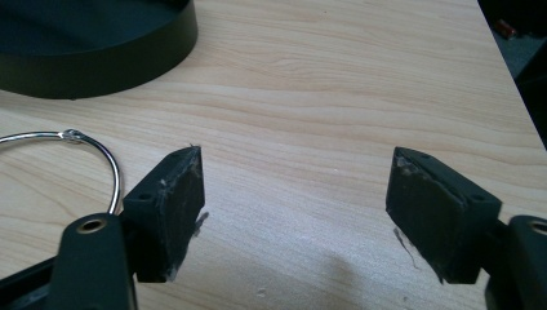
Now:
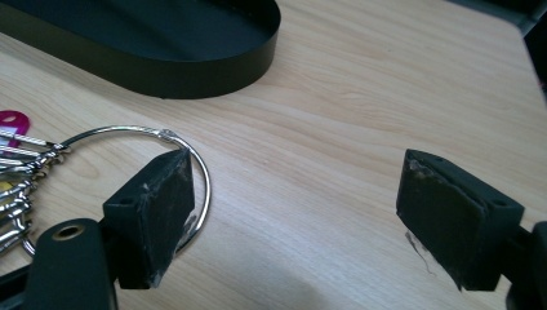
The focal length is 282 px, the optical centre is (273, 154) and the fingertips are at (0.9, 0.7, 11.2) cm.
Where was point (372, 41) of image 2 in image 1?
[305, 6]
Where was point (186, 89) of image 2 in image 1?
[98, 84]
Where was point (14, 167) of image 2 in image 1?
out of view
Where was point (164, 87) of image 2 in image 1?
[72, 85]
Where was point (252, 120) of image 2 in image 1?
[172, 105]
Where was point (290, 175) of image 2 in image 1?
[213, 153]
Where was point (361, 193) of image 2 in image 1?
[294, 158]
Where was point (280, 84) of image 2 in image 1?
[204, 64]
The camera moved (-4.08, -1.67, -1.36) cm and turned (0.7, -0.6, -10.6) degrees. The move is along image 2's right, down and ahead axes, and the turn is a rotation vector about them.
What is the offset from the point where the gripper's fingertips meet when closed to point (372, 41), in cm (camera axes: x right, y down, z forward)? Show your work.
In image 1: (305, 6)
Lens distortion: small
Corrected for the turn = (305, 6) rotated by (-0.7, 0.6, 10.6) degrees = (334, 19)
Parallax in x = 334 - 372 = -38 px
Pixels from centre = 334 - 273 = 61 px
Depth = (focal length * move right - pixels from centre * move ahead) / parallax = (282 * (-4.08) - 61 * (-1.36)) / (-38) = (-1150.56 - (-82.96)) / (-38) = -1067.6 / (-38) = 28.1 cm
Right of the camera = (x - centre x) * depth / focal length = (372 - 273) * 28.1 / 282 = 9.9 cm
Down from the camera = (y - centre y) * depth / focal length = (41 - 154) * 28.1 / 282 = -11.3 cm
Offset = (right, down, depth) - fingertips = (9.9, -11.3, 28.1) - (0.9, 0.7, 11.2) = (9.0, -12.0, 16.9) cm
Between the fingers? no
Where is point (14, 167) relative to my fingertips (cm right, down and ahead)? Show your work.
In image 1: out of view, so can't triangulate
Estimated depth ≈ 13.2 cm
Right of the camera = (x - centre x) * depth / focal length = (14 - 273) * 13.2 / 282 = -12.1 cm
Down from the camera = (y - centre y) * depth / focal length = (167 - 154) * 13.2 / 282 = 0.6 cm
Offset = (right, down, depth) - fingertips = (-12.1, 0.6, 13.2) - (0.9, 0.7, 11.2) = (-13.0, -0.1, 2.0) cm
Between the fingers? no
